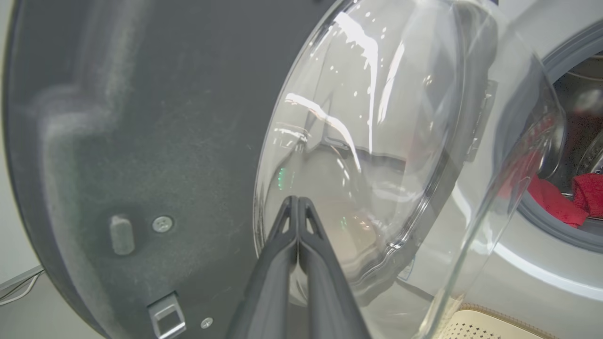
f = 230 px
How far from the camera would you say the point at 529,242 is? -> 37.3 centimeters.
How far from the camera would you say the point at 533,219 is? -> 36.1 centimeters.
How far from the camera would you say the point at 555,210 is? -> 34.6 centimeters.
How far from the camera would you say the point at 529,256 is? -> 37.6 centimeters.
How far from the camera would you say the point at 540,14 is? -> 26.6 centimeters.
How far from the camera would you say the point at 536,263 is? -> 37.4 centimeters.
